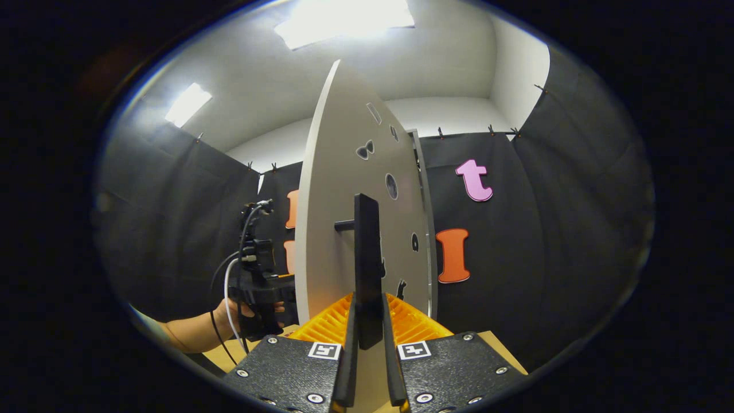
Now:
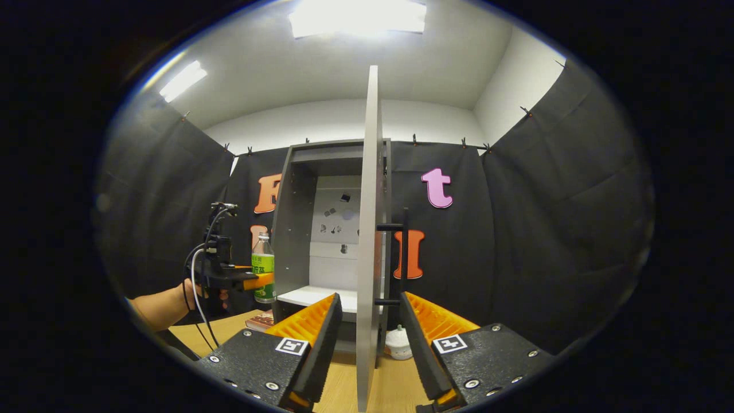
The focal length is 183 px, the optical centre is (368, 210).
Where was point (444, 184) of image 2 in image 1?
[480, 176]
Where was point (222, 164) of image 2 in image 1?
[247, 183]
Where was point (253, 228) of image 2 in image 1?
[287, 244]
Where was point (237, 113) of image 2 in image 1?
[256, 133]
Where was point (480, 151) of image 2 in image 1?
[510, 136]
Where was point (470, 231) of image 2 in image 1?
[516, 223]
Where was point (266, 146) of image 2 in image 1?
[291, 160]
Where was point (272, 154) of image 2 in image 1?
[296, 166]
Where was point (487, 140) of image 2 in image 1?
[512, 124]
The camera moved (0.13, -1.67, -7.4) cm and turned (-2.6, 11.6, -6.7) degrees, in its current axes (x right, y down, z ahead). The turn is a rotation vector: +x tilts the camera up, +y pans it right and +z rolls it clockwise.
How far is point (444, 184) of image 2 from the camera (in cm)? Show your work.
Same point in image 1: (480, 176)
Lens distortion: too large to triangulate
Depth ≈ 102.9 cm
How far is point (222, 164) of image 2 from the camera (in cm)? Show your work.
Same point in image 1: (247, 183)
Lens distortion: too large to triangulate
Depth ≈ 106.5 cm
